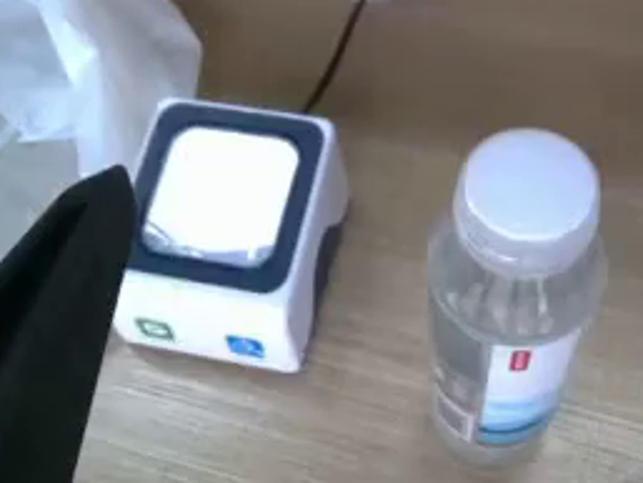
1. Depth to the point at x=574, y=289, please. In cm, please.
23.3
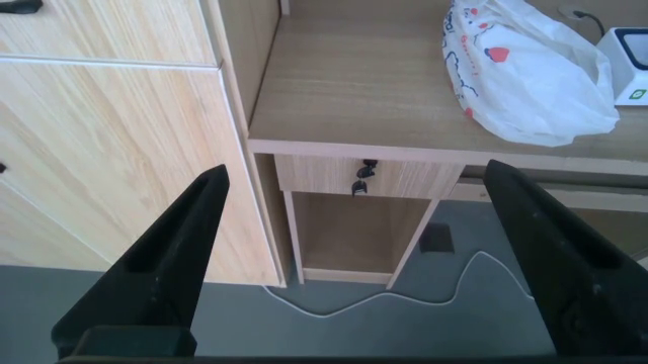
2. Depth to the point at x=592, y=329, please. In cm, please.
7.5
